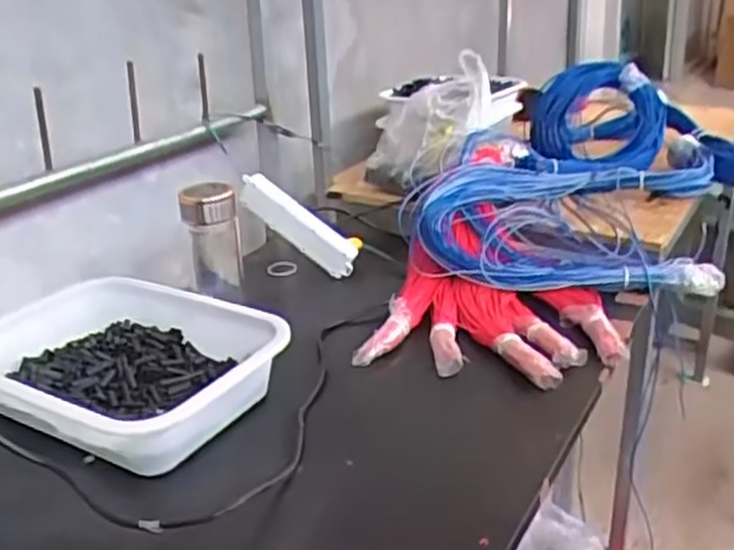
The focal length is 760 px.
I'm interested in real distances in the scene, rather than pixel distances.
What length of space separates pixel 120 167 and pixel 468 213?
49.6 centimetres

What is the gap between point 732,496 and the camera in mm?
1533

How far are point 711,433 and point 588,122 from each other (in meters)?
0.885

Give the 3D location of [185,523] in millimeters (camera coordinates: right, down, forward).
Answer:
(-148, 202, 619)

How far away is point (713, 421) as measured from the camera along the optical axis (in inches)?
75.38

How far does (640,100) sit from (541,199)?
1.155 ft

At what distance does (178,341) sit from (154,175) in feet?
0.966

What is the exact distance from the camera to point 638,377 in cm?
115.5

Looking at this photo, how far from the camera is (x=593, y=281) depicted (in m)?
1.039

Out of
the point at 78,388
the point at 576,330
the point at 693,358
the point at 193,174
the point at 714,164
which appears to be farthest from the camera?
the point at 693,358

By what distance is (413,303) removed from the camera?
38.32 inches

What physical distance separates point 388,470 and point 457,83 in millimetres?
922

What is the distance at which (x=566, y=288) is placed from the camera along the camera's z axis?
1018 mm

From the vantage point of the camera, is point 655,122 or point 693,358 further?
point 693,358

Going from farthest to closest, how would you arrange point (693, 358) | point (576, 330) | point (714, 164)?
1. point (693, 358)
2. point (714, 164)
3. point (576, 330)

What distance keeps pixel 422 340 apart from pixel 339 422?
0.201 metres

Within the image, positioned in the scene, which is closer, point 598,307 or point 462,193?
point 598,307

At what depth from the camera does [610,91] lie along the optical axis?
156.3 cm

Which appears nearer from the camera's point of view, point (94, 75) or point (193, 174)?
point (94, 75)

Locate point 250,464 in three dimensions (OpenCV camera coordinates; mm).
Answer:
(-107, 175, 701)

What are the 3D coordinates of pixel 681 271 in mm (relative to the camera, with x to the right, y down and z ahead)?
(423, -5, 1030)

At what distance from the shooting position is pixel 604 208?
1225 mm

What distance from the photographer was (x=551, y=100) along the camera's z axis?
144.4 centimetres
